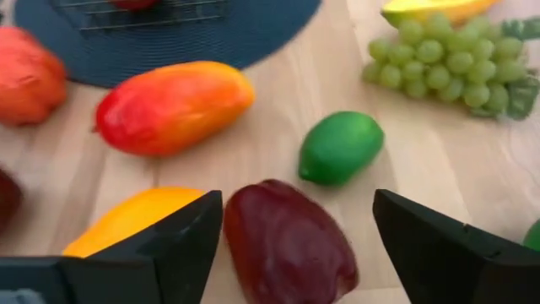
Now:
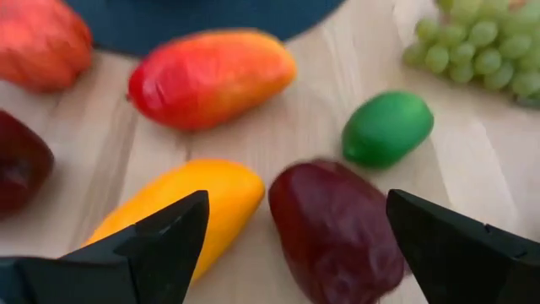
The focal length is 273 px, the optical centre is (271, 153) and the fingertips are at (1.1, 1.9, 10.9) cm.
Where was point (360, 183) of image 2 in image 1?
[305, 203]
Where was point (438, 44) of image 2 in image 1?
[390, 63]
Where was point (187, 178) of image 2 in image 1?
[147, 205]
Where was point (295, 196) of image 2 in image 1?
[245, 218]
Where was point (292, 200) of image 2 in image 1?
[241, 222]
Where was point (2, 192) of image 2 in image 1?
out of view
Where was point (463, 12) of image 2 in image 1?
[409, 33]
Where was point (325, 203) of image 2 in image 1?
[272, 224]
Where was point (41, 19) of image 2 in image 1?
[9, 59]
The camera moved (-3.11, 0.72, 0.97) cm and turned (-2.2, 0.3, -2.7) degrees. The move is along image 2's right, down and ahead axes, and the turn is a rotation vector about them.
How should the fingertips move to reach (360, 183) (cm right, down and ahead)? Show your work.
Same point in image 1: (305, 203)
Lens distortion: small
With the camera's turn undone = (305, 203) rotated by (2.2, -0.3, 2.7) degrees = (301, 194)
Shift in x = 301 - 360 = -59 px
Pixels from centre = 301 - 271 = 30 px
Depth = (focal length × move right - pixels from centre × move ahead) / shift = (273 × (-3.11) - 30 × 0.97) / (-59) = (-849.03 - 29.1) / (-59) = -878.13 / (-59) = 14.9 cm
Right of the camera = (x - centre x) × depth / focal length = (360 - 271) × 14.9 / 273 = 4.9 cm
Down from the camera = (y - centre y) × depth / focal length = (183 - 153) × 14.9 / 273 = 1.6 cm
Offset = (right, down, depth) - fingertips = (4.9, 1.6, 14.9) - (1.1, 1.9, 10.9) = (3.8, -0.3, 4.0) cm
Would closing now pinch that exact spot? no
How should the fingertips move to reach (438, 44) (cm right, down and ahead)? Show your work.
Same point in image 1: (390, 63)
Lens distortion: small
With the camera's turn undone = (390, 63) rotated by (2.2, -0.3, 2.7) degrees = (394, 57)
Shift in x = 394 - 438 = -44 px
Pixels from centre = 394 - 271 = 123 px
Depth = (focal length × move right - pixels from centre × move ahead) / shift = (273 × (-3.11) - 123 × 0.97) / (-44) = (-849.03 - 119.31) / (-44) = -968.34 / (-44) = 22.0 cm
Right of the camera ≈ 13.6 cm
Down from the camera ≈ -8.9 cm
Offset = (right, down, depth) - fingertips = (13.6, -8.9, 22.0) - (1.1, 1.9, 10.9) = (12.5, -10.8, 11.1) cm
Would closing now pinch that exact spot? no
